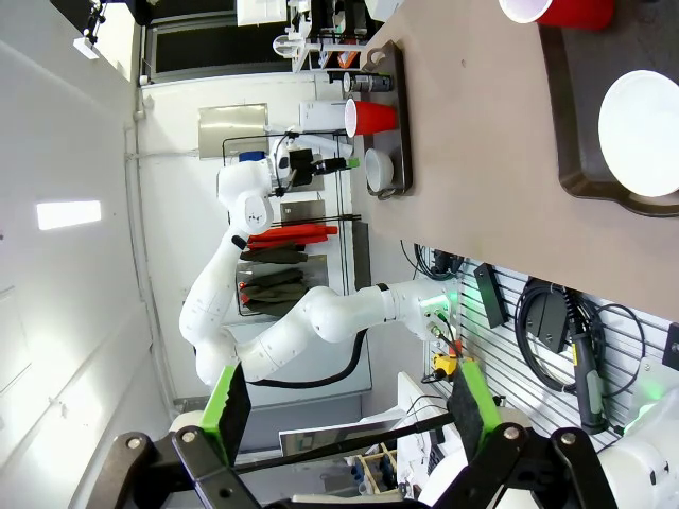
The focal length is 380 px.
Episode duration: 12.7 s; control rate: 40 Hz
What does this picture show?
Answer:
A sideways wrist-camera view of a robot workspace, with a white robot arm beside a brown table holding trays, cups and dishes.
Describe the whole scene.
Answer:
The view is turned sideways and shows a lab-like room with white walls and a white robot arm mounted on a grooved metal surface. A brown tabletop holds dark trays with red cups and white dishes on them. Black gripper fingers with bright green edges reach in from the edge of the picture, and cables and dark clothing can be seen further back.
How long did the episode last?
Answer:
12.7 s
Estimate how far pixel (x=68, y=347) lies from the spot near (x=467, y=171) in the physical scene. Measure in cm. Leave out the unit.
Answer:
249
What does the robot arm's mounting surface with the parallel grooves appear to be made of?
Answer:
Metal, probably aluminium
